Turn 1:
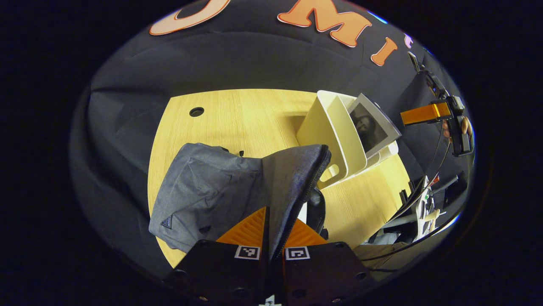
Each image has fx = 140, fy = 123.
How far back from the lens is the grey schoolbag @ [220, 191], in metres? 0.290
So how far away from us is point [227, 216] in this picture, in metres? 0.265
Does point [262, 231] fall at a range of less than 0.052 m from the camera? No
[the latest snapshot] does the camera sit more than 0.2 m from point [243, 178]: Yes
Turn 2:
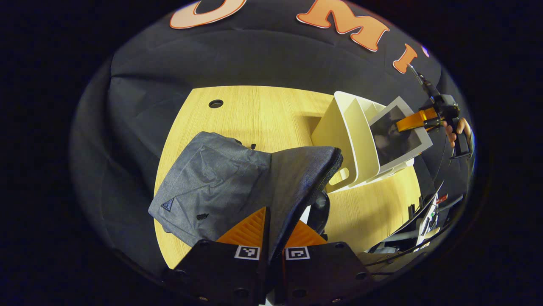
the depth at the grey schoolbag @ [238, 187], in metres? 0.287
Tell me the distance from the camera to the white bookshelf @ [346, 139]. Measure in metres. 0.263
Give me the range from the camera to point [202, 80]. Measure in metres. 0.446
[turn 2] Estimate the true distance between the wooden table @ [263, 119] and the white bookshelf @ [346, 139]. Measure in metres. 0.289
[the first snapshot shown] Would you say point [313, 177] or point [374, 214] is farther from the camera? point [374, 214]
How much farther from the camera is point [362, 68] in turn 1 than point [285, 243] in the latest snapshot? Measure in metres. 0.313
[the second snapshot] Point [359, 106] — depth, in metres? 0.292
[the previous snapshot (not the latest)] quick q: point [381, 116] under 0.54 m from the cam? Yes
